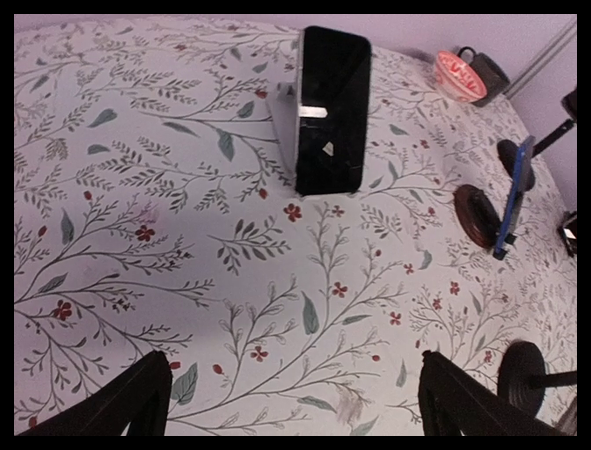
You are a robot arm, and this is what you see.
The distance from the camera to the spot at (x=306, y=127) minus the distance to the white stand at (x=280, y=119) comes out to -7.5 cm.
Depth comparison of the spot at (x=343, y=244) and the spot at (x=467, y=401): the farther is the spot at (x=343, y=244).
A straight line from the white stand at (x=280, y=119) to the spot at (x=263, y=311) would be 19.8 cm long.
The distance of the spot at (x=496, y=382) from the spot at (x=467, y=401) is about 31.0 cm.
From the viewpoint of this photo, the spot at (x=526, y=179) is 28.2 cm away.
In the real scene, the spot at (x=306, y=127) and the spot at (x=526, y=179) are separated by 27.4 cm, point to point.
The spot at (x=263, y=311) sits 22.2 cm from the camera.
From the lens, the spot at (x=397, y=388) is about 22.7 cm away.
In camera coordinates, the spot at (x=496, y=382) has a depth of 26.0 cm.
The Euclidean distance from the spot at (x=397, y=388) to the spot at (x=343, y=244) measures 14.2 cm.
